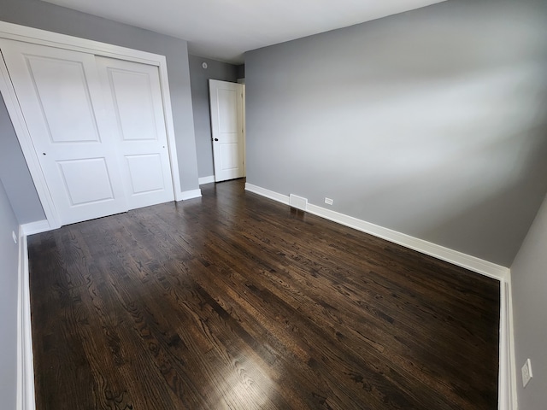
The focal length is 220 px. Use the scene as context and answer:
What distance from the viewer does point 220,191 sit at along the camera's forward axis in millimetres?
4629

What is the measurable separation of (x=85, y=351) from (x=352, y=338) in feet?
5.77

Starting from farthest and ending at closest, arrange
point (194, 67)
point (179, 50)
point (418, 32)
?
1. point (194, 67)
2. point (179, 50)
3. point (418, 32)

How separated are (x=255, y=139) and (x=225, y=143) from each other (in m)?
1.18

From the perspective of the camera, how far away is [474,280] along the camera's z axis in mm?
2160

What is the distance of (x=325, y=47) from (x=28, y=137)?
3.76 metres

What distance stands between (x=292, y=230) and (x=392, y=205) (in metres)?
1.31

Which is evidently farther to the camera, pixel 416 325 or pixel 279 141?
pixel 279 141

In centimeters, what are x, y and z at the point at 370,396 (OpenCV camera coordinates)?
(54, 106, 123)

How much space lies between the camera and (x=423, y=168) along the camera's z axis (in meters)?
2.45

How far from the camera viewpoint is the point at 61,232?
2.81 meters

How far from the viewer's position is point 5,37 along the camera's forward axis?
2262 millimetres

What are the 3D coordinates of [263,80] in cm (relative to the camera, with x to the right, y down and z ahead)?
(-17, -215, 382)

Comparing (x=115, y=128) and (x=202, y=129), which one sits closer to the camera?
(x=115, y=128)

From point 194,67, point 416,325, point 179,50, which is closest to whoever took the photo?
point 416,325

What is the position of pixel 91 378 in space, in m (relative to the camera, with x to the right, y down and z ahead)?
(-1.04, 0.99, 1.26)

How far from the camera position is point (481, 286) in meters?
2.08

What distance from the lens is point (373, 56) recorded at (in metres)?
2.55

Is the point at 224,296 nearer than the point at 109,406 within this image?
No

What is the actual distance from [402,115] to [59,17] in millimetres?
3991

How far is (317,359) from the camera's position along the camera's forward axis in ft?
4.65

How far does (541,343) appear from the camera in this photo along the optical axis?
3.38 ft

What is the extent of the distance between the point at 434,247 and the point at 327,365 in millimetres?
1958
